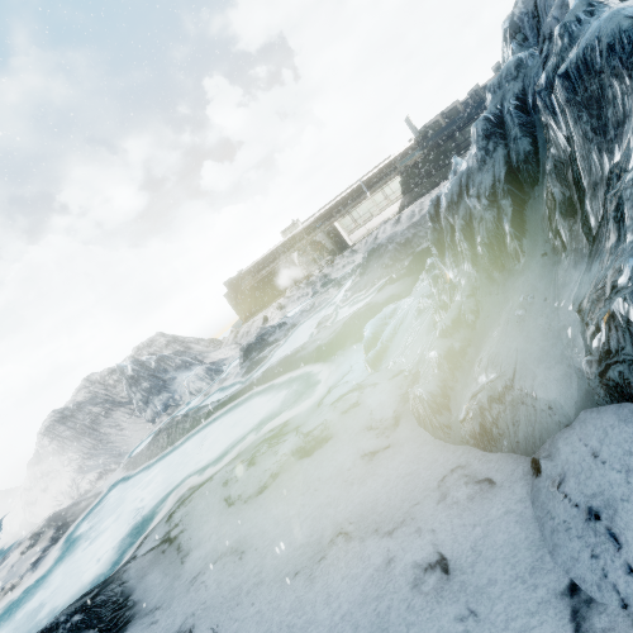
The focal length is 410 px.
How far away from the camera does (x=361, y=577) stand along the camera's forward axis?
5337 mm

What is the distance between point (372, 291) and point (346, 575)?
16611 mm

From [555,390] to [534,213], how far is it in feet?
8.63

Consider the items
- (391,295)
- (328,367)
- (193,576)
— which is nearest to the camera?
(193,576)

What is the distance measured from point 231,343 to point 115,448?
44.0 feet

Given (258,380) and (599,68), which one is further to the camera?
(258,380)

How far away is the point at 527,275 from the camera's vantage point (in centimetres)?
594

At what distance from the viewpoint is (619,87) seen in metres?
4.11

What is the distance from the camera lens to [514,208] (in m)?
6.23

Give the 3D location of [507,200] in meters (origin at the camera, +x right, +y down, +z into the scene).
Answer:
(2.88, -1.77, 6.33)

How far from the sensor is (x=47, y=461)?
2483 cm

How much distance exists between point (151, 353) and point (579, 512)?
37920mm

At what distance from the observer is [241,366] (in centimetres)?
2610

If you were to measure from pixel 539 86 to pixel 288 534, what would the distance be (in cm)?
779

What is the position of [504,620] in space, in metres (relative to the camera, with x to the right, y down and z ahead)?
(1.69, 2.76, 3.85)

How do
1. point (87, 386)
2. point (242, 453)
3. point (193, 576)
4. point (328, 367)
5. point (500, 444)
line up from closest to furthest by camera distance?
point (500, 444)
point (193, 576)
point (242, 453)
point (328, 367)
point (87, 386)

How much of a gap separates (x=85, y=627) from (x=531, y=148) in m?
12.0

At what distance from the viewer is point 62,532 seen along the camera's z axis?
18198 millimetres

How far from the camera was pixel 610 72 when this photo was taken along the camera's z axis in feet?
13.5

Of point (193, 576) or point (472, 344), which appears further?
point (193, 576)

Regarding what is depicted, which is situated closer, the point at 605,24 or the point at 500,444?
the point at 605,24

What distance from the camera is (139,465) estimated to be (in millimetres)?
20179

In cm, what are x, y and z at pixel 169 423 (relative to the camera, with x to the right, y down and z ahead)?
(-782, 562, 2098)
